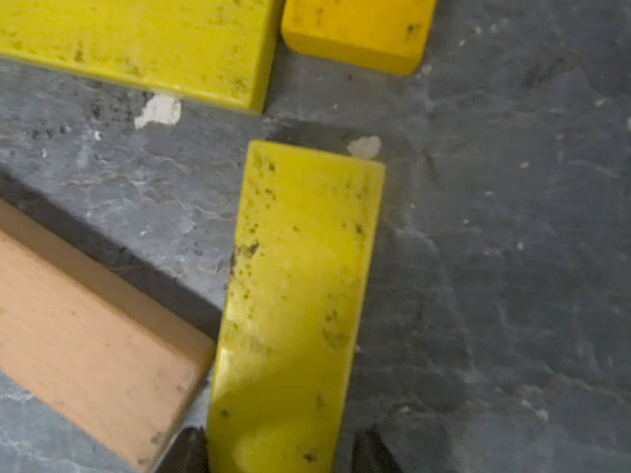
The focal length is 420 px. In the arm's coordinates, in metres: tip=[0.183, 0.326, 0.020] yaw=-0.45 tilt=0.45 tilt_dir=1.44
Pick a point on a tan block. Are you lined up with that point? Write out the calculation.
Tan block: pixel (36, 307)
Where the gripper would land: (288, 448)
Gap right in the image ~ -0.059 m
Gap up in the image ~ 0.028 m
Image right, in the arm's axes = (cos(yaw), sin(yaw)) = (cos(-0.45), sin(-0.45)) = (0.900, -0.435)
Image up, in the arm's axes = (-sin(yaw), cos(yaw)) = (0.435, 0.900)
Move = gap right * image right + gap up * image up = -0.059 * (0.900, -0.435) + 0.028 * (0.435, 0.900) = (-0.041, 0.051) m
Goal = tip + move = (0.183, 0.326) + (-0.041, 0.051) = (0.142, 0.377) m
Length of the move = sqrt((-0.041)**2 + 0.051**2) = 0.065 m
Lined up (within 0.02 m)? 0.065 >= 0.02, so no
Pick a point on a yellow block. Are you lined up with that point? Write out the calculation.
Yellow block: pixel (309, 194)
Where the gripper would land: (288, 448)
Gap right in the image ~ 0.005 m
Gap up in the image ~ 0.054 m
Image right, in the arm's axes = (cos(yaw), sin(yaw)) = (cos(-0.45), sin(-0.45)) = (0.900, -0.435)
Image up, in the arm's axes = (-sin(yaw), cos(yaw)) = (0.435, 0.900)
Move = gap right * image right + gap up * image up = 0.005 * (0.900, -0.435) + 0.054 * (0.435, 0.900) = (0.028, 0.046) m
Goal = tip + move = (0.183, 0.326) + (0.028, 0.046) = (0.211, 0.372) m
Length of the move = sqrt(0.028**2 + 0.046**2) = 0.054 m
Lined up (within 0.02 m)? 0.054 >= 0.02, so no
